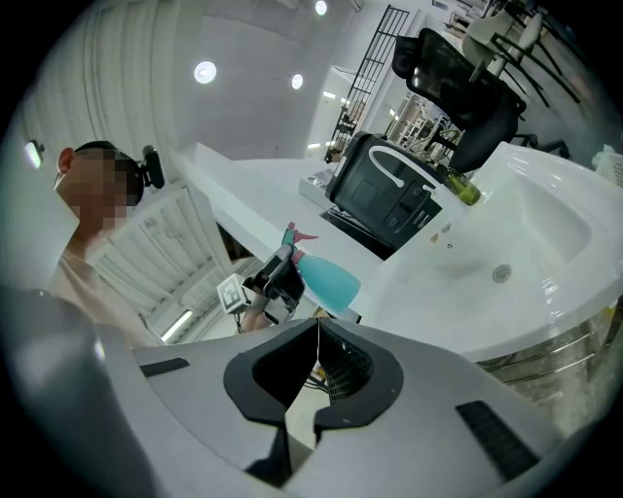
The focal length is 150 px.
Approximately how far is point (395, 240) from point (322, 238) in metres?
0.510

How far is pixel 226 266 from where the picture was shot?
258.3 cm

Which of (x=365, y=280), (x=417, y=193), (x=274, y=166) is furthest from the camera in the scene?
(x=274, y=166)

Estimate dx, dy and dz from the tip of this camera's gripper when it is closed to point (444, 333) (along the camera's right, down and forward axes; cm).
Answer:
(23.5, 10.3, 9.0)

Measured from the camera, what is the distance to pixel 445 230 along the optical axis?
0.383 meters

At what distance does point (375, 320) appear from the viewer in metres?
0.436

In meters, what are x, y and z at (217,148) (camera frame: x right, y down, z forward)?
(-2.559, -2.513, 2.883)

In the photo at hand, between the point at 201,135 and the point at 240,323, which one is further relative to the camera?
the point at 201,135

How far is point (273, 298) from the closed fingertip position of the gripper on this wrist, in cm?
19.7

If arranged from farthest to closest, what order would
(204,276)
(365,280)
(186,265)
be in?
(204,276), (186,265), (365,280)

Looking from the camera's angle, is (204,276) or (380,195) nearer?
(380,195)

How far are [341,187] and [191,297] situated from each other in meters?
3.381

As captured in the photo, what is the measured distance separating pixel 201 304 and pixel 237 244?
185.2 centimetres

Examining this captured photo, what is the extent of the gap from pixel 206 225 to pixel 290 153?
194.88 inches

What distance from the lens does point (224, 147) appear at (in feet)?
9.908

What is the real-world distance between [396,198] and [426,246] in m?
0.435

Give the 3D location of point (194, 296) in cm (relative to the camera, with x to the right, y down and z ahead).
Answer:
(-256.9, 100.7, 243.2)

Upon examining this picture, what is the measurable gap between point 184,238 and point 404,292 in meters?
2.522

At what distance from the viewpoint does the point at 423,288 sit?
1.134ft

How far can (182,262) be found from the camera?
183.2cm

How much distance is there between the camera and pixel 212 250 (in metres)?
2.034

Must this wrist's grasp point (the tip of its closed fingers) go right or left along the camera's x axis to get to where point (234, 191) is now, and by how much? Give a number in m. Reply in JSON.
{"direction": "left", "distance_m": 0.450}

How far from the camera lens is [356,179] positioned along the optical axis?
83.4 centimetres

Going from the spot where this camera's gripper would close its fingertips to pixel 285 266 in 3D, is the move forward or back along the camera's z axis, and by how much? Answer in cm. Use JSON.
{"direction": "forward", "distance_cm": 19.2}

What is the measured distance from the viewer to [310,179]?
224.8 cm

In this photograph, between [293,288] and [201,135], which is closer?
[293,288]

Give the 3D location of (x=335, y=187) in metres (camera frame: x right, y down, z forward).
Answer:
(0.106, -0.385, 0.899)
